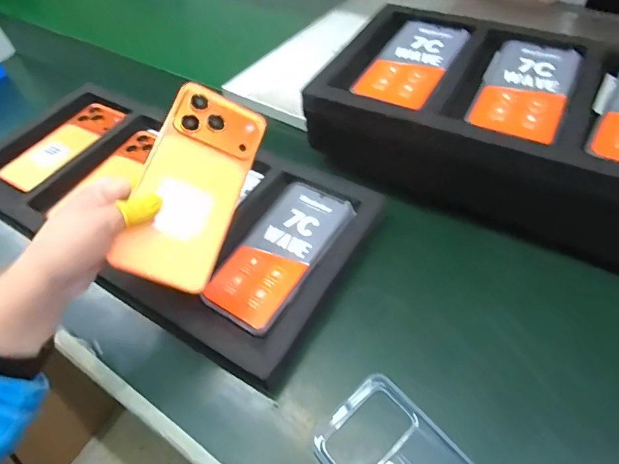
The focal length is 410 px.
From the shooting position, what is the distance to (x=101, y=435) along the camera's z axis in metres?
1.01

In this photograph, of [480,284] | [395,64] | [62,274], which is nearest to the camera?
[62,274]

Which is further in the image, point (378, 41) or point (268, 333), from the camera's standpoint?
point (378, 41)

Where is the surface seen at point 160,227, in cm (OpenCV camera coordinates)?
(-11.5, -0.3, 31.5)

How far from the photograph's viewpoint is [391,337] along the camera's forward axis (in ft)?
1.25

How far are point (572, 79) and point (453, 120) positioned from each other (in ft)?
0.49

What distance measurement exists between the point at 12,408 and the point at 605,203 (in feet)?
1.52

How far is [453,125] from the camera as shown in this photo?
0.36 meters

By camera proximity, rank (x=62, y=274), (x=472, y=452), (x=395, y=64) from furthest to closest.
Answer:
(x=395, y=64) → (x=472, y=452) → (x=62, y=274)

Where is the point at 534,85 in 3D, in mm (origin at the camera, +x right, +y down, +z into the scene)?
(222, -145, 402)

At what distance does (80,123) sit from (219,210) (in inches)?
14.27

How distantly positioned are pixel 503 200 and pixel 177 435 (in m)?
0.35

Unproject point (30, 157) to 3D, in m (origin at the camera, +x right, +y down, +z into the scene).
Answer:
(-0.363, -0.097, 0.529)

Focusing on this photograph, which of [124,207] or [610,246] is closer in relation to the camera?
[124,207]

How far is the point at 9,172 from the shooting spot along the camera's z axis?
0.52m

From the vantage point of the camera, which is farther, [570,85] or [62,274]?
[570,85]

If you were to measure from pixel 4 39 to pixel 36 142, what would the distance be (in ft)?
1.10

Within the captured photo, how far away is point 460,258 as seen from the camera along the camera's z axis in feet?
1.34

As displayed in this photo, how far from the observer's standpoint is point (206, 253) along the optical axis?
0.32m

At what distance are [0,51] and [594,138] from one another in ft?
2.95

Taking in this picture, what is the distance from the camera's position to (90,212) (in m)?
0.28

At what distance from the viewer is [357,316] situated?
389mm

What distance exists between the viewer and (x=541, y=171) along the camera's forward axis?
0.34 metres
